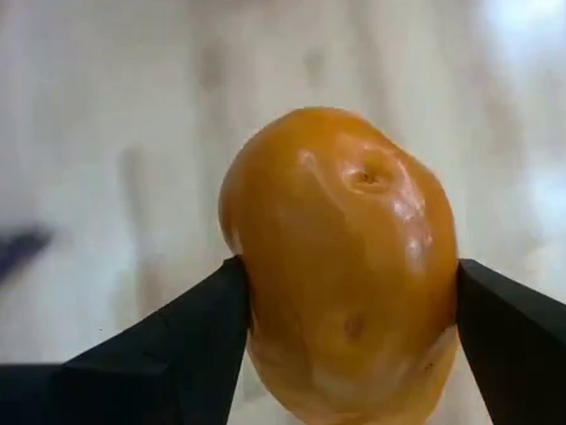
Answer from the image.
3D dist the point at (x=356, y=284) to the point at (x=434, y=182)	0.04 m
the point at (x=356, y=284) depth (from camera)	0.09 m
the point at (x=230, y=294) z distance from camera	0.09 m
